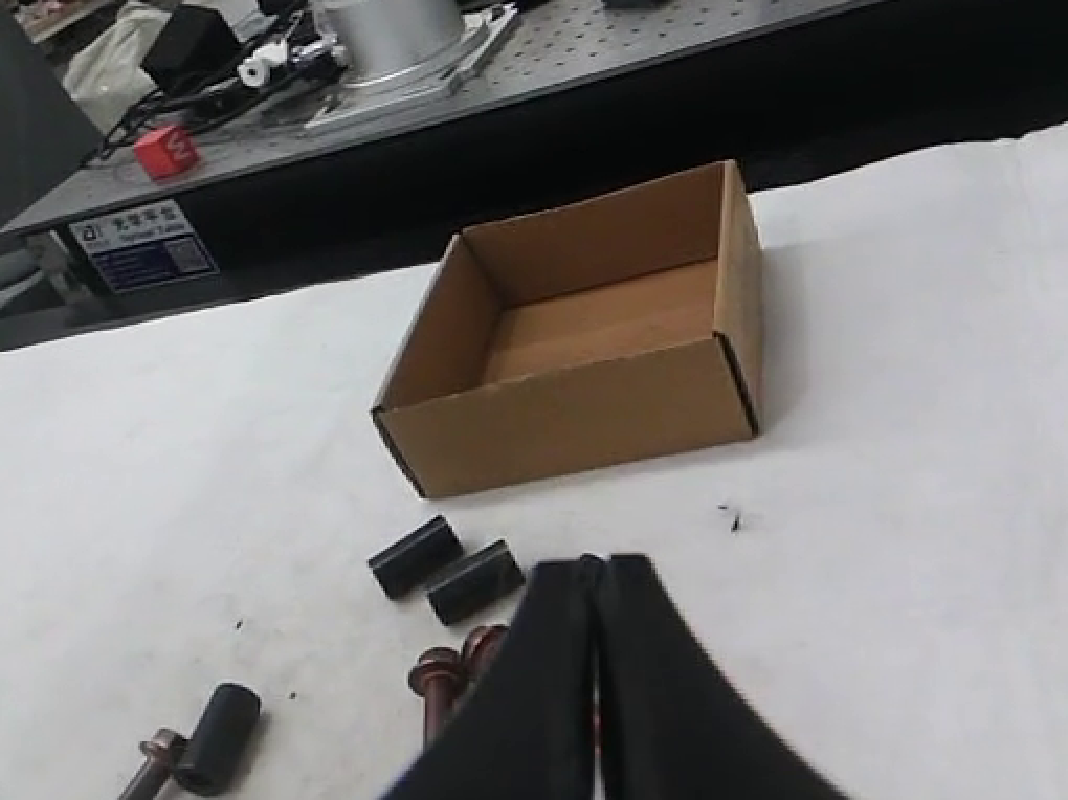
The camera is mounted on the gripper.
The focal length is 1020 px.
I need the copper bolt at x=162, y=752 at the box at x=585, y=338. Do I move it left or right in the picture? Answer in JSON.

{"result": "right"}

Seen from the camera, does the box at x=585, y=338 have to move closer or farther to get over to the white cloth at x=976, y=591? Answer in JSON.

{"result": "closer"}

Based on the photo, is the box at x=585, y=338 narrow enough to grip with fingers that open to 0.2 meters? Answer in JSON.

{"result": true}

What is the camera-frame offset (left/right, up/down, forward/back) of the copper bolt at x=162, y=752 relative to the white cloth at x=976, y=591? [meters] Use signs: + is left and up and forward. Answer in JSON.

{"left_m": 0.241, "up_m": -0.060, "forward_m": 0.041}

